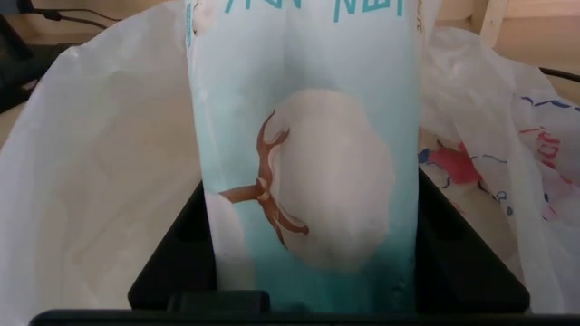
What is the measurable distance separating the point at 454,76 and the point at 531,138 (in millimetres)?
69

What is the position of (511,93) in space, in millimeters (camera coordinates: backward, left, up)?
(-192, -146, 44)

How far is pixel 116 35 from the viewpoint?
15.9 centimetres

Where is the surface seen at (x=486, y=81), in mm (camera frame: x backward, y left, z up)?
(-204, -137, 55)

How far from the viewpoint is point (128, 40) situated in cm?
16.3

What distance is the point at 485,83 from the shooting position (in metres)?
0.203

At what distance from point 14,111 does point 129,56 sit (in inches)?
15.32

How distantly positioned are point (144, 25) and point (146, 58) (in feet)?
0.060

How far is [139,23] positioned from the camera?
0.547 feet

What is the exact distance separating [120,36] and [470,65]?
22.9 cm

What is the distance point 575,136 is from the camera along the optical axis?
15.8 centimetres

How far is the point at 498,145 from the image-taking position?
17.0 cm

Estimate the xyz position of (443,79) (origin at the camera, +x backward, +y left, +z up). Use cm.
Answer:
(-21.6, -11.3, 6.0)

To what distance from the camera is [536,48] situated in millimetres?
335

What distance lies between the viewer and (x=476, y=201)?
0.181 meters

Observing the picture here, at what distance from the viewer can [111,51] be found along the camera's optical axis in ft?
0.515
